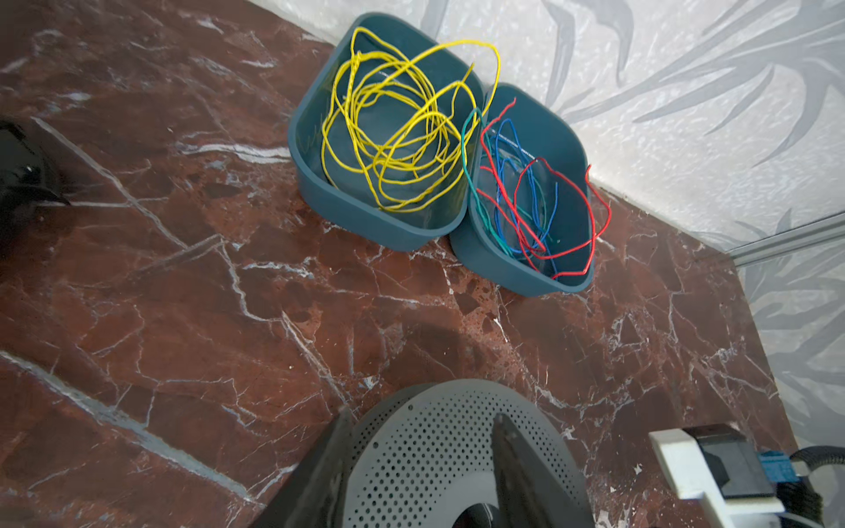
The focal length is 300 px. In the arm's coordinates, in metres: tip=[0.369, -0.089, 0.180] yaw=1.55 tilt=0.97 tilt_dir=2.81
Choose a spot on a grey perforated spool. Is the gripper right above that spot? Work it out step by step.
Grey perforated spool: pixel (435, 448)
Going straight down, the gripper lands at: (329, 421)
Gap right in the picture ~ 0.057 m
Gap up in the picture ~ -0.014 m
Picture right, in the arm's axes = (cos(yaw), sin(yaw)) = (cos(1.55), sin(1.55)) = (0.021, 1.000)
Picture up, in the arm's axes = (-sin(yaw), cos(yaw)) = (-1.000, 0.021)
Move = gap right * picture right + gap up * picture up = 0.057 * (0.021, 1.000) + (-0.014) * (-1.000, 0.021) = (0.015, 0.057) m
Goal = tip + move = (0.369, -0.089) + (0.015, 0.057) = (0.384, -0.032) m
Distance to move = sqrt(0.015**2 + 0.057**2) = 0.059 m
Lined up (within 0.02 m)? 0.059 >= 0.02, so no
